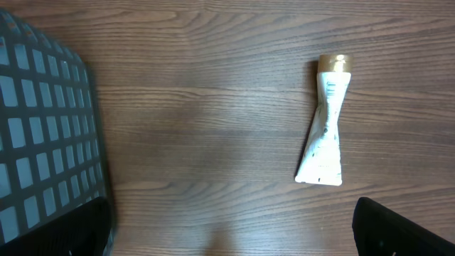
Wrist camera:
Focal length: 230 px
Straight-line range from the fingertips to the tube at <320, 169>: 318 mm.
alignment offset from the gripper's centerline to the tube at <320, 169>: Right 149 mm / down 152 mm.
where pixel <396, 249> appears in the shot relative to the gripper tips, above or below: Below.
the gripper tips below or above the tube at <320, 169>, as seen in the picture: Below.
